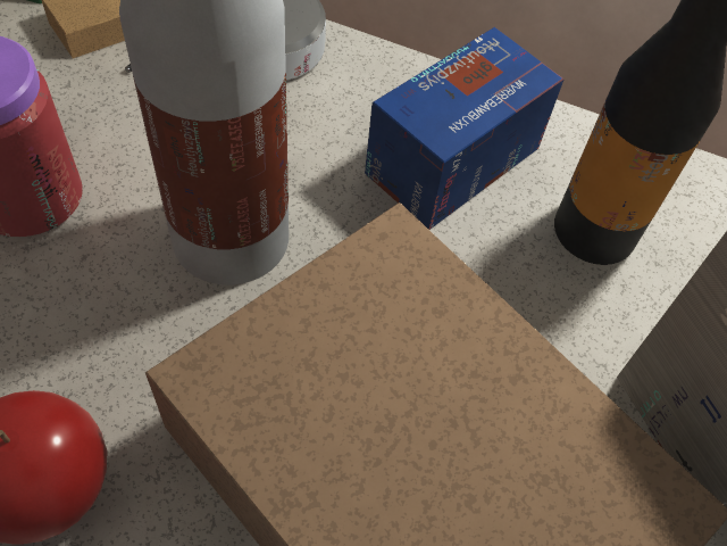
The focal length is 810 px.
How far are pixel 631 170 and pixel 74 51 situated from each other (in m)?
0.413

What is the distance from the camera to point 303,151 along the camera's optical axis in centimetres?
58.7

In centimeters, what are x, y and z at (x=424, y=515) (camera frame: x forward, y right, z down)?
(37.7, 2.8, 11.3)

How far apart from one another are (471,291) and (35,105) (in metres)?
0.265

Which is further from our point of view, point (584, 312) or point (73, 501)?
point (584, 312)

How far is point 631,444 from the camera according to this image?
0.402 metres

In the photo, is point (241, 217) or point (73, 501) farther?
point (241, 217)

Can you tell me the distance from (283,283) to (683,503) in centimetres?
23.2

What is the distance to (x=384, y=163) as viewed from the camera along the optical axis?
21.67 inches

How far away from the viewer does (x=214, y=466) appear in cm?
40.4

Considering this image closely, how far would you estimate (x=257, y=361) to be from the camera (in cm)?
41.5

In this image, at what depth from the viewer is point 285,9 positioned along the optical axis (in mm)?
616

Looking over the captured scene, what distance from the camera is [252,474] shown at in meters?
0.383

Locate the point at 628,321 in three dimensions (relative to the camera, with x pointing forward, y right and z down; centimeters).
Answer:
(52.7, 17.6, 3.2)

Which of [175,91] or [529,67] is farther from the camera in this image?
[529,67]

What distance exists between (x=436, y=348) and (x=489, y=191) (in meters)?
0.190

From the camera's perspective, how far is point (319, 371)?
0.414m
